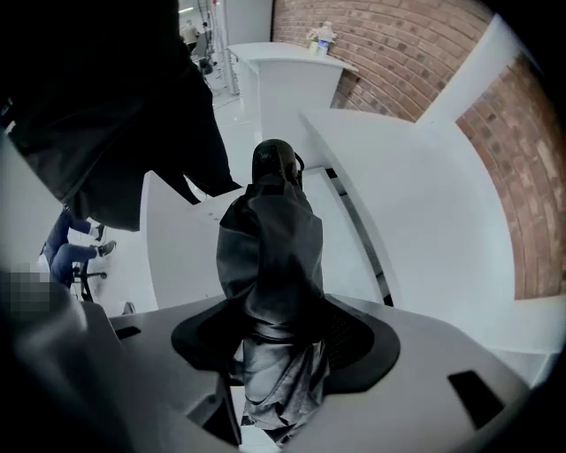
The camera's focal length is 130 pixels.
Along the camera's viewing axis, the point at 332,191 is 26.1 centimetres out.
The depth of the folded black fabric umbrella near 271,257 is 7.3 centimetres.
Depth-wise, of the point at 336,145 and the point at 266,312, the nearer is the point at 266,312.
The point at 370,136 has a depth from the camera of 16.7 centimetres.
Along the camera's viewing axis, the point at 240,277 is 8.3 centimetres out.
